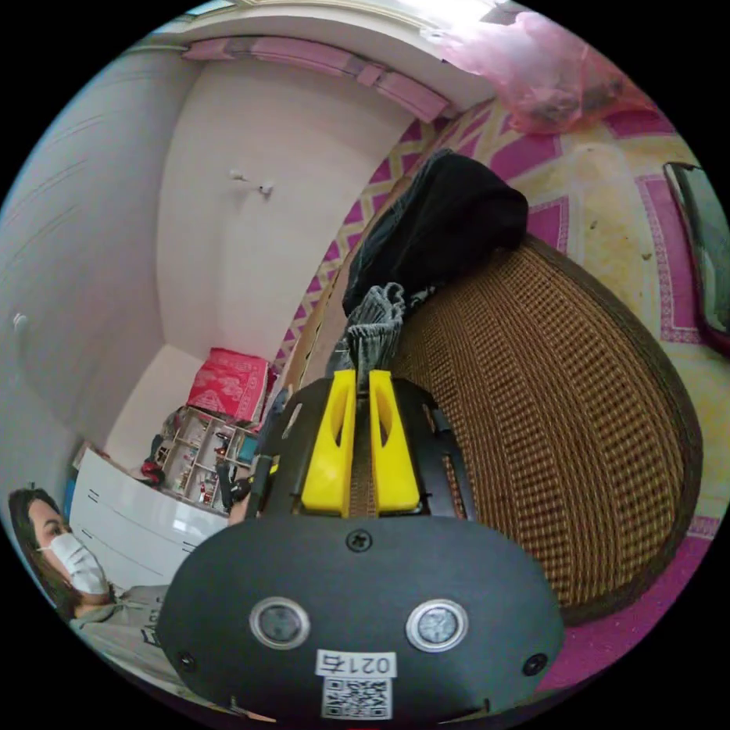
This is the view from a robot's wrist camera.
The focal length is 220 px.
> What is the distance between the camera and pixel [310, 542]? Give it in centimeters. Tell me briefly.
It's about 4.2 cm away.
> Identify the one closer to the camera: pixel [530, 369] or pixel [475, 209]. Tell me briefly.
It's pixel [530, 369].
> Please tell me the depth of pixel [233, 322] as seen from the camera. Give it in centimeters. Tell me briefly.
258.2 cm from the camera.
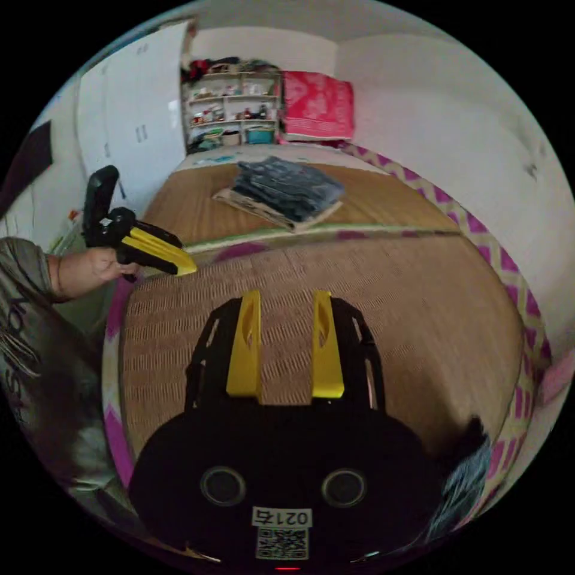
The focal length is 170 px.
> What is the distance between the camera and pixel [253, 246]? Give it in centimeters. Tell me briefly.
It's about 48.7 cm away.
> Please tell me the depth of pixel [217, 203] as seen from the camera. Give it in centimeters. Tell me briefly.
61.4 cm from the camera.
